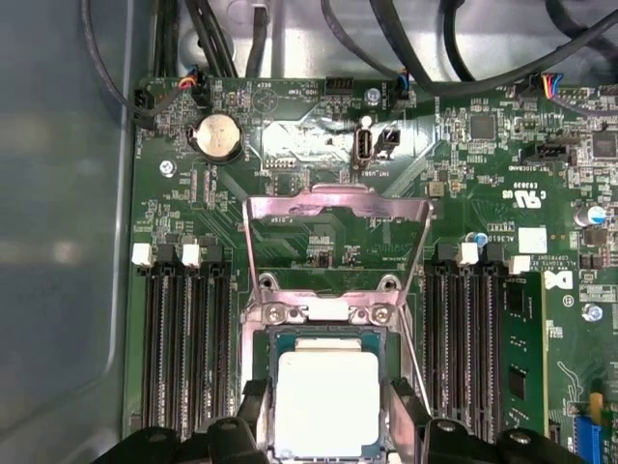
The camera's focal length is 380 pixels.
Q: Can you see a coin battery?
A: yes
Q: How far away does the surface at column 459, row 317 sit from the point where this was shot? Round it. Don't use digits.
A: seventeen centimetres
